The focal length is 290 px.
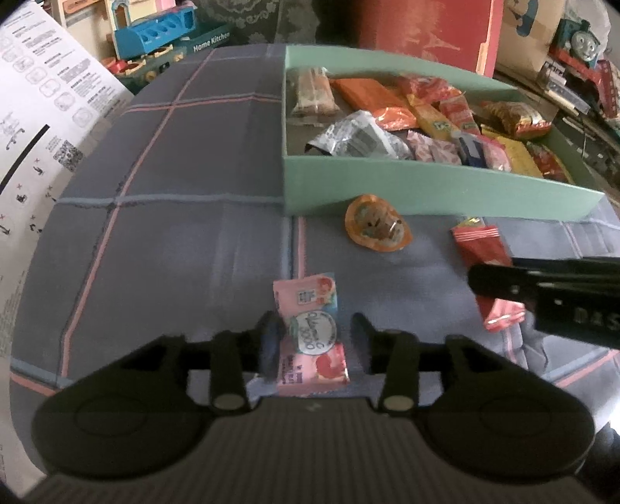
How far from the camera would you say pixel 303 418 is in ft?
0.177

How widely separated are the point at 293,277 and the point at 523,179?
212 mm

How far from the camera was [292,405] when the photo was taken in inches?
2.31

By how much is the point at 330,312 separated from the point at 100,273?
0.179 m

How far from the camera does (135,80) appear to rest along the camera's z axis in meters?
0.486

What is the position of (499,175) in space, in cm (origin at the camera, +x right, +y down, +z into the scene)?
(15.1, -5.9, 19.2)

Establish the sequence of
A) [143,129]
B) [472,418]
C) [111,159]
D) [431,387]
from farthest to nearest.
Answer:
1. [143,129]
2. [111,159]
3. [431,387]
4. [472,418]

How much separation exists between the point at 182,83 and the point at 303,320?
1.316 ft

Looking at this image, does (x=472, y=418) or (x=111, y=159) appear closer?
(x=472, y=418)

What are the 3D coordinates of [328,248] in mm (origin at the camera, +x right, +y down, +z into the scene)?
(12, 1, 209)

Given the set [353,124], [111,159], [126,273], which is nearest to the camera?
[126,273]

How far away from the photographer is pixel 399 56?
31.8cm

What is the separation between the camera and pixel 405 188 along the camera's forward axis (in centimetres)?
20.4

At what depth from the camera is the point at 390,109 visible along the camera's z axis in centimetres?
27.9

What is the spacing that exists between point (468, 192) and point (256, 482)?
9.36 inches

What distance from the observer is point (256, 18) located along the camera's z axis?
2.457 ft

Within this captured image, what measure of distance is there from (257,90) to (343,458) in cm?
38.9

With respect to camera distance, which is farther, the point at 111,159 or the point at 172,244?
the point at 111,159

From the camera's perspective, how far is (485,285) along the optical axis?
14.1 centimetres

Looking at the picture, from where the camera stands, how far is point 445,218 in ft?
0.767

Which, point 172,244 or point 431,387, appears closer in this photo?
point 431,387

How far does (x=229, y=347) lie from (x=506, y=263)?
0.554ft

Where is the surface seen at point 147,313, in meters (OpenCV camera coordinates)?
(-0.113, 0.045, 0.169)
